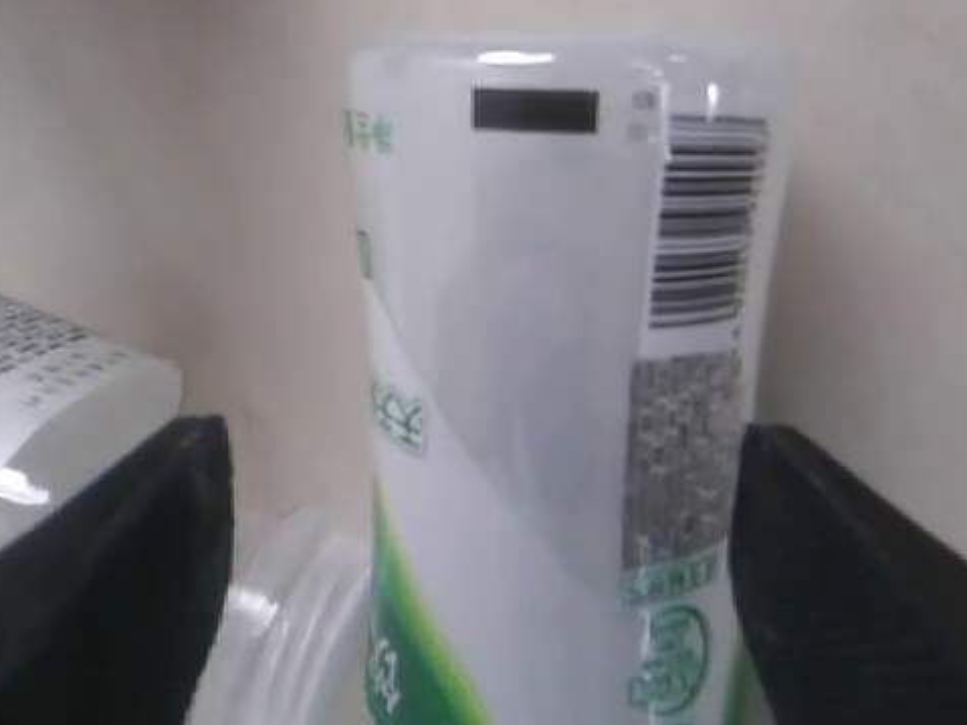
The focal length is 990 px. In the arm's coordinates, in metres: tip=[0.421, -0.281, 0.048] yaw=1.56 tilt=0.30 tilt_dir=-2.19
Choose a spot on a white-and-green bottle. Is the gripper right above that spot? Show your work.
White-and-green bottle: pixel (558, 396)
Where the gripper would land: (505, 476)
Offset right in the image ≈ 0.006 m
Offset up in the image ≈ 0.011 m
Image right, in the arm's axes = (cos(yaw), sin(yaw)) = (cos(1.56), sin(1.56)) = (0.011, 1.000)
Image up, in the arm's axes = (-sin(yaw), cos(yaw)) = (-1.000, 0.011)
Move = offset right · image right + offset up · image up = 0.006 · (0.011, 1.000) + 0.011 · (-1.000, 0.011) = (-0.011, 0.006) m
Goal = tip + move = (0.421, -0.281) + (-0.011, 0.006) = (0.410, -0.275) m
Distance to move = √((-0.011)² + 0.006²) = 0.013 m
Lined up (within 0.02 m)? 0.013 < 0.02, so yes
